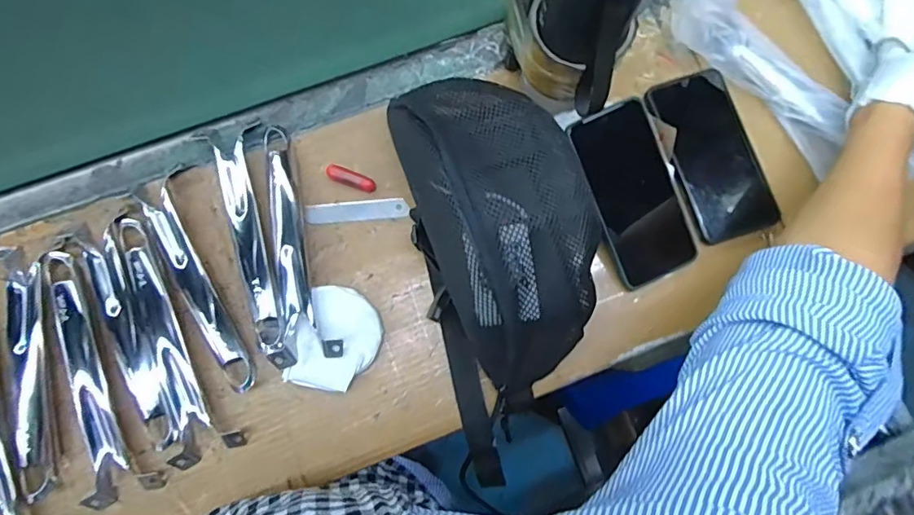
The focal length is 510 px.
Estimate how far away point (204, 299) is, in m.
0.44
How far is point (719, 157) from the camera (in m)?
0.49
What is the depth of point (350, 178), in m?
0.48
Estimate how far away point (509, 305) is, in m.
0.38
